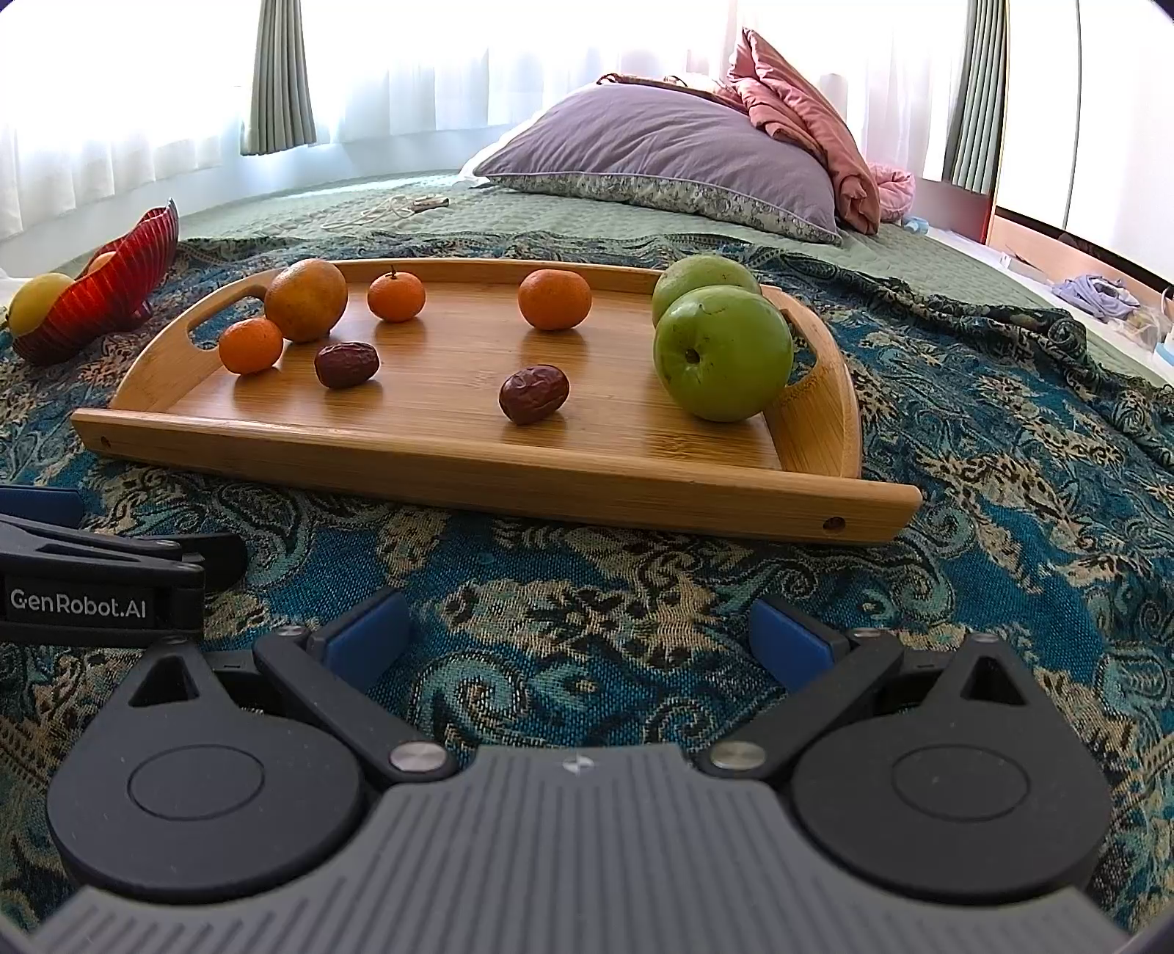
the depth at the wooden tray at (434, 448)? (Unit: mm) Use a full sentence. From where the picture was taken, the wooden tray at (434, 448) is about 170 mm away.
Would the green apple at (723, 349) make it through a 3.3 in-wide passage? yep
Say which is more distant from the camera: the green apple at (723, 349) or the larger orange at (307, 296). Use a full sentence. As for the green apple at (723, 349) and the larger orange at (307, 296), the farther away is the larger orange.
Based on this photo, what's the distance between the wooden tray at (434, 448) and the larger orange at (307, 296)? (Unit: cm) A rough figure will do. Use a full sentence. The direct distance between the wooden tray at (434, 448) and the larger orange at (307, 296) works out to 16 cm.
